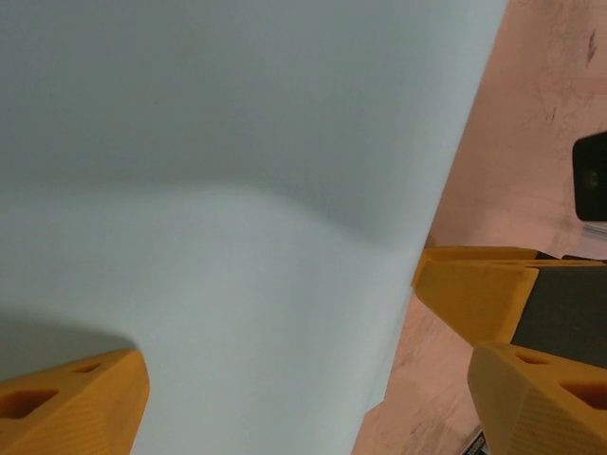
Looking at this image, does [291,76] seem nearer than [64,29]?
No

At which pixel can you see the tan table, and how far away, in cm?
[531,85], 22.6 cm

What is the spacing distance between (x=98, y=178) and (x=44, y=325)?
0.106 ft

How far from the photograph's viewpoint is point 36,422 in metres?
0.06

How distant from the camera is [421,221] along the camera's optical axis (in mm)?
178

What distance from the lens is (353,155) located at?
0.13 m

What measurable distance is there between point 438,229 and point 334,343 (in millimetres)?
85

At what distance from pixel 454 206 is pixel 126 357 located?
0.571ft

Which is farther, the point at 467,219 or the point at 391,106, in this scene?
the point at 467,219

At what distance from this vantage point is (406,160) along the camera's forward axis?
151 millimetres

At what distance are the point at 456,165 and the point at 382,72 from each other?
84 mm

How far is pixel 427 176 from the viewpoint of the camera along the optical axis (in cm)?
16.8

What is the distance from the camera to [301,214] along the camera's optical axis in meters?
0.12

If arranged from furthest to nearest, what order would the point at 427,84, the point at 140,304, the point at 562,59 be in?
the point at 562,59 → the point at 427,84 → the point at 140,304

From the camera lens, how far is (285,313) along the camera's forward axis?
0.415 ft

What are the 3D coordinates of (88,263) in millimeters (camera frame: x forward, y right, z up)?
(77, -45, -8)

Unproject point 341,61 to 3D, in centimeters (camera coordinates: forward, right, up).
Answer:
(11.0, 1.3, 4.9)

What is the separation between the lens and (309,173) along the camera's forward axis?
0.375 ft
